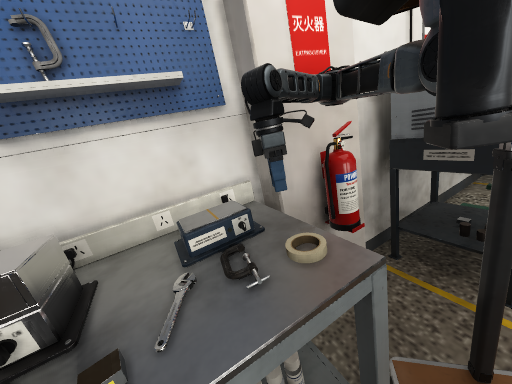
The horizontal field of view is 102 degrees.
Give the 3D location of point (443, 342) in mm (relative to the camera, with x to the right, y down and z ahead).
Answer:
(921, 739, 1022)

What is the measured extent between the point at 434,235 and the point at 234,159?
1.402m

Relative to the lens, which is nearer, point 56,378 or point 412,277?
point 56,378

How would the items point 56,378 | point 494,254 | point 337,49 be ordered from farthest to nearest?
point 337,49 > point 494,254 > point 56,378

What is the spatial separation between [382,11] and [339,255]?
486mm

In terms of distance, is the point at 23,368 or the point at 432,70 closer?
the point at 432,70

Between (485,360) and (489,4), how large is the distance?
3.674ft

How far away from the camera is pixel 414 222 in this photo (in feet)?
5.111

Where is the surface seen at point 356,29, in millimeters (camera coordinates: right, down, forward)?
(618, -999, 1279)

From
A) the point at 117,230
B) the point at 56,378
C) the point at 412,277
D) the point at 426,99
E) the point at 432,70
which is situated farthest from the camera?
the point at 412,277

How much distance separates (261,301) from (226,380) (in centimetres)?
14.7

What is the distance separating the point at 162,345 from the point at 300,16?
1198 millimetres

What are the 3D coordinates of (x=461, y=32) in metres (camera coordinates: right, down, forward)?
(0.150, -0.116, 0.152)

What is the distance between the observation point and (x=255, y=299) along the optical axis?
457mm

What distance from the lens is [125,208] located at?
0.852 meters

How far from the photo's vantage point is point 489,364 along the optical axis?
72.3 cm

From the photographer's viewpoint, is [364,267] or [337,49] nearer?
[364,267]

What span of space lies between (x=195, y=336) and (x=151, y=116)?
0.793 m

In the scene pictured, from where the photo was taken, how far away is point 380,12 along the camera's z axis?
0.207m

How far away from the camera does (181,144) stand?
91.3 centimetres

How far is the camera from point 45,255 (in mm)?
495

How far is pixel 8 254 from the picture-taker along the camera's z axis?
481mm

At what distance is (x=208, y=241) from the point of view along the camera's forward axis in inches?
26.47
